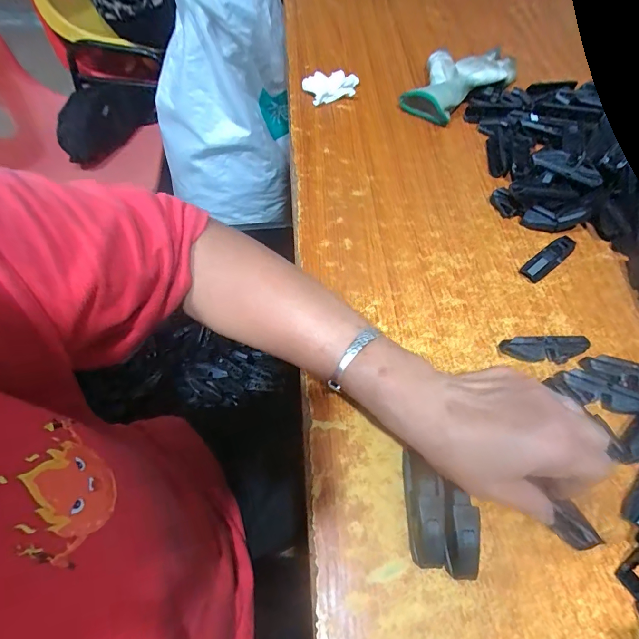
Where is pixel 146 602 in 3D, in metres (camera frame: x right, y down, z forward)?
(-0.098, 0.160, 0.212)

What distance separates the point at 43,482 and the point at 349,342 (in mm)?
179

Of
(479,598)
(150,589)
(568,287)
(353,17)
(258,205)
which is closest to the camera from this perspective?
(150,589)

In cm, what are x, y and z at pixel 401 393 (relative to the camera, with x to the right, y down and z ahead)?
(5.3, 4.7, 24.1)

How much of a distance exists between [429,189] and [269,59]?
0.43 m

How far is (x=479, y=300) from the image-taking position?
0.36 meters

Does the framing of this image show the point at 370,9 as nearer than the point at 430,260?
No

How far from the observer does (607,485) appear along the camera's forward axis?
0.28 m

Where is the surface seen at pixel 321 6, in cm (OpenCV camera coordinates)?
(0.3, -54.7, 65.6)

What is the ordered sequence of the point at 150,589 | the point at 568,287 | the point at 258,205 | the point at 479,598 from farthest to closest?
the point at 258,205 > the point at 568,287 > the point at 479,598 > the point at 150,589

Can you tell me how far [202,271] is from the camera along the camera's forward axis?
0.27m

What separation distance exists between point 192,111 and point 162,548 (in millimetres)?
739

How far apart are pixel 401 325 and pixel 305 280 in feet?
0.37

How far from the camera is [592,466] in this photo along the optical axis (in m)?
0.23

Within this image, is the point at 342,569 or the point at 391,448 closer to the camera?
the point at 342,569

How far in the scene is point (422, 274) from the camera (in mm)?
375

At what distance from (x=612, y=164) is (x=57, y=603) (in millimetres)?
557

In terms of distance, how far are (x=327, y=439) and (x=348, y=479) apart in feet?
0.11

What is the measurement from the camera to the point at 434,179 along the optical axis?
0.45 metres

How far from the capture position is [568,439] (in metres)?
0.22

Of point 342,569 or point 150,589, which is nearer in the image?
point 150,589

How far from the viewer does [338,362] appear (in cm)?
25.2

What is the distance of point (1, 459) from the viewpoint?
162 millimetres
